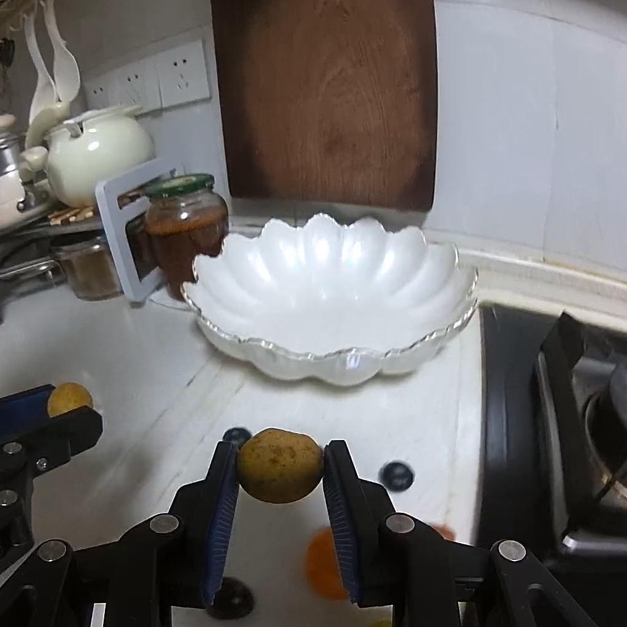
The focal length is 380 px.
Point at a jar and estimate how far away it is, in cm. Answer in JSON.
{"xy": [187, 215], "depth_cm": 39.8}
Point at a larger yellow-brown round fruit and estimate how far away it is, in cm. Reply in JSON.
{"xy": [280, 466], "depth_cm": 10.7}
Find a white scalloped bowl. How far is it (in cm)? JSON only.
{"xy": [331, 302], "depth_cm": 42.1}
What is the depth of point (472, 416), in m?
0.28
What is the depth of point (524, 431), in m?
0.25
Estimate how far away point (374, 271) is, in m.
0.45
